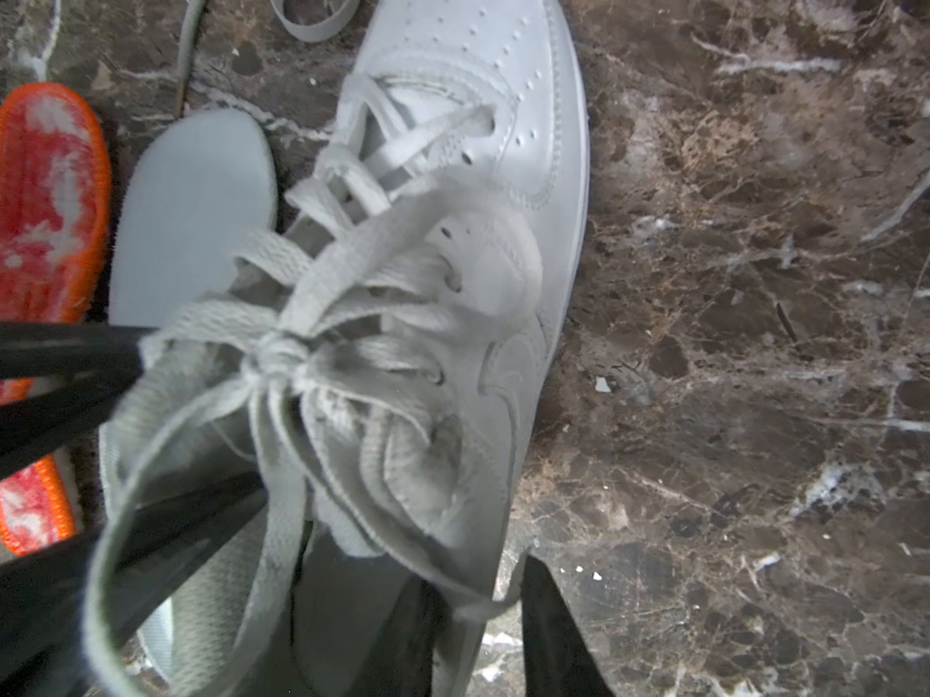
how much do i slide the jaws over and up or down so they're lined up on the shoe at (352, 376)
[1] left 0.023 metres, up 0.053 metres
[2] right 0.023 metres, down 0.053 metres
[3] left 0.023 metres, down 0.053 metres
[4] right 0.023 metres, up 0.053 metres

[1]

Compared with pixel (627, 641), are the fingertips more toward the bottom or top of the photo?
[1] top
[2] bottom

[1]

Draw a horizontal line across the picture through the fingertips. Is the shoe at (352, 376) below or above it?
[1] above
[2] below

[1]

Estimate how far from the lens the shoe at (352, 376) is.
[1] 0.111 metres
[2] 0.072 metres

[2]

